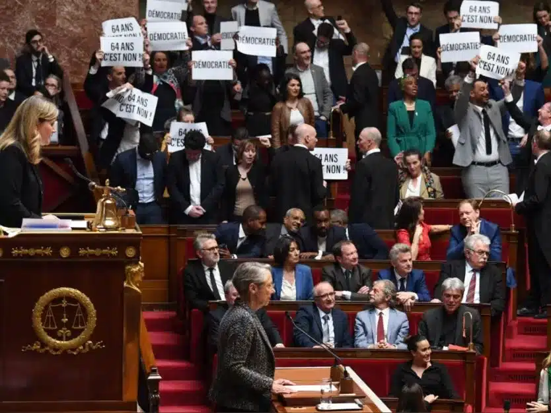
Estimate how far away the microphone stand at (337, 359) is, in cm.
1017.2
